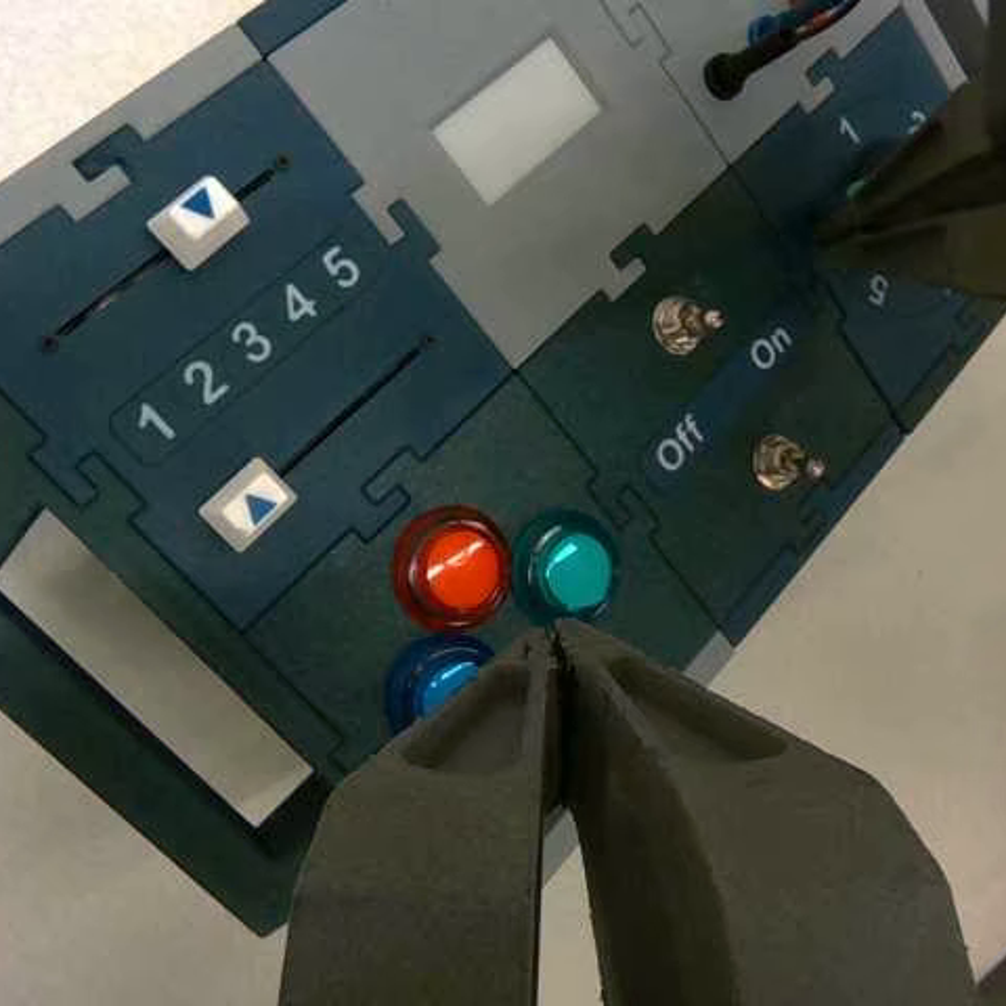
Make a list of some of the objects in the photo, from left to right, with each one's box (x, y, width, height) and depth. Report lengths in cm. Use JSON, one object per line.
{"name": "blue push button", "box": [386, 635, 107, 99], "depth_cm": 22.8}
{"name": "red push button", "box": [392, 507, 117, 124], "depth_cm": 22.7}
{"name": "green push button", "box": [539, 532, 75, 82], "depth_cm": 24.2}

